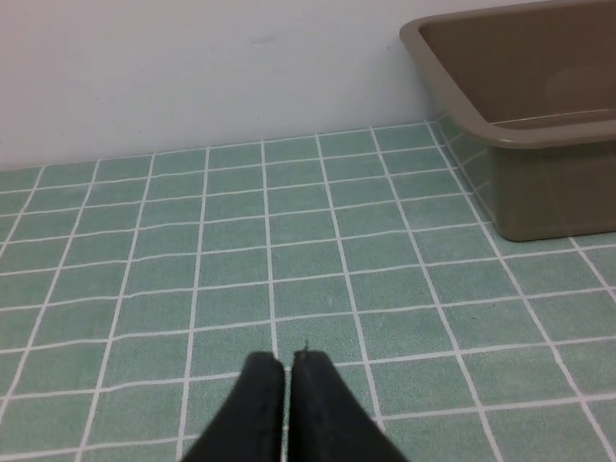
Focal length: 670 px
Q: I want to know how far the spot at pixel x=372, y=446 is from the camera. A rough figure will do.
A: 8 cm
Q: Given 80 cm, is the spot at pixel x=530, y=400 nearer the camera than that?
A: yes
Q: Can you tell how far the spot at pixel x=500, y=172 is from the camera? A rough figure will do.
A: 40 cm
Q: How far does the camera sit from the spot at pixel x=337, y=179? A rough figure will do.
A: 53 cm
